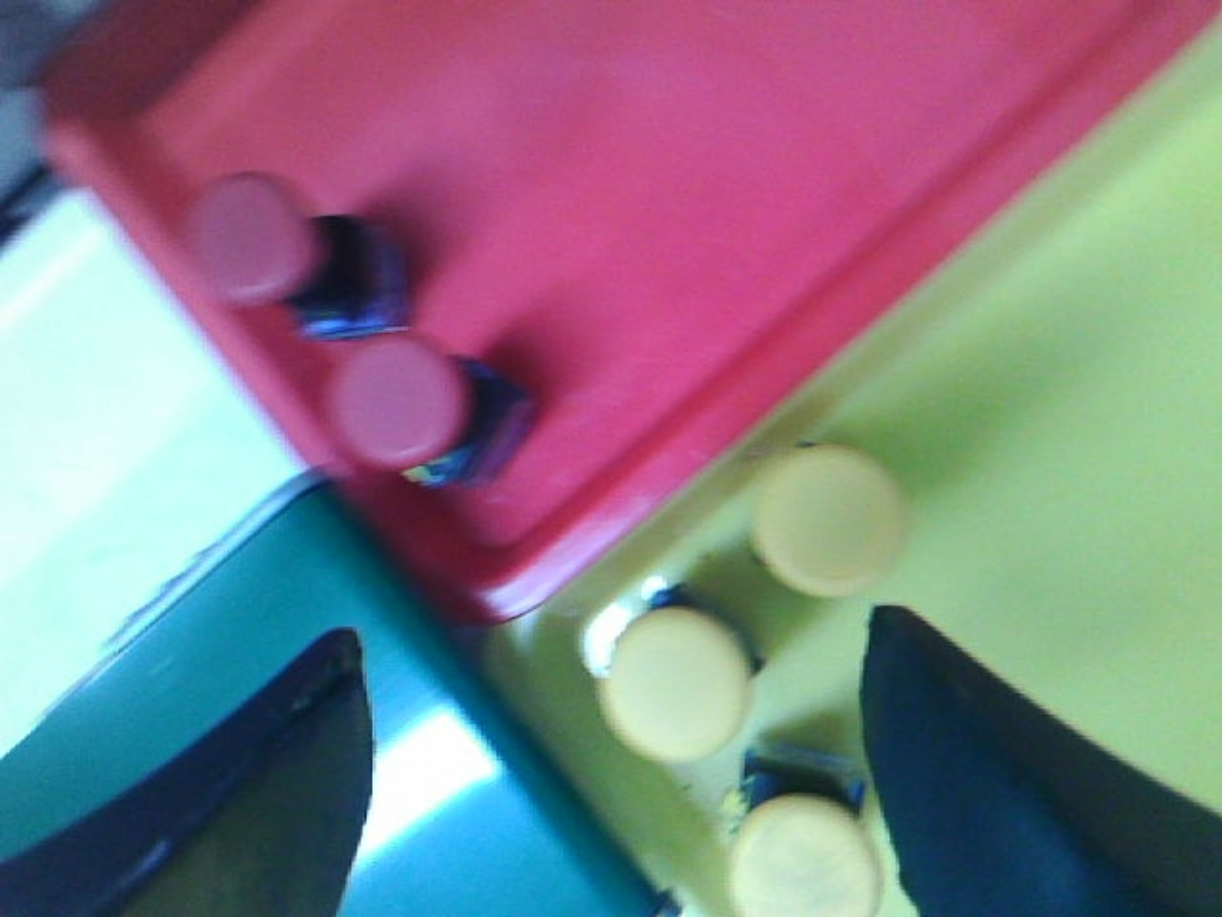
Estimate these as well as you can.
Is less or more of the yellow button @ (829, 507) found on the photo's left half than on its right half?

less

Cropping away the half of the image without the yellow button @ (829, 507), which half would be kept, left or right?

right

